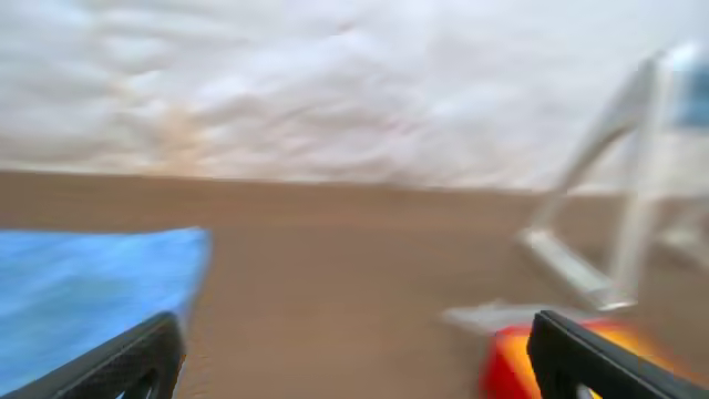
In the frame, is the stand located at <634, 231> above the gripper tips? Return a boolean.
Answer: True.
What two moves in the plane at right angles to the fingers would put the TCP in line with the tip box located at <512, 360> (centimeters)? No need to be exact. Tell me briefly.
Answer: Slide 11 cm to the right and 15 cm down.
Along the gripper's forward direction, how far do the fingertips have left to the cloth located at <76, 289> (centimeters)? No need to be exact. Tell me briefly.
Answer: Roughly 18 cm ahead of the tips.
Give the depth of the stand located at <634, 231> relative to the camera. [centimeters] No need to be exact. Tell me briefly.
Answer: About 39 cm from the camera.
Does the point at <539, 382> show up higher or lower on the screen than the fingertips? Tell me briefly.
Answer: The point at <539, 382> is lower in the shot.
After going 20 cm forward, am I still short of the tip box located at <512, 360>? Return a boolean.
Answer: False
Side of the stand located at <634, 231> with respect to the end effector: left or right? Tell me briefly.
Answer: For the stand located at <634, 231>, it's right.
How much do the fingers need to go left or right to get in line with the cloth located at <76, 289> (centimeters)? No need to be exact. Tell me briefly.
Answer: It comes to 27 cm to the left.
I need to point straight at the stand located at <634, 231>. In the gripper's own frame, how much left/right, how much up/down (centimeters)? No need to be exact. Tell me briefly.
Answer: Move 29 cm to the right and 13 cm down.
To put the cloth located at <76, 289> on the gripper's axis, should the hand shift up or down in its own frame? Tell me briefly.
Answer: Shift down.
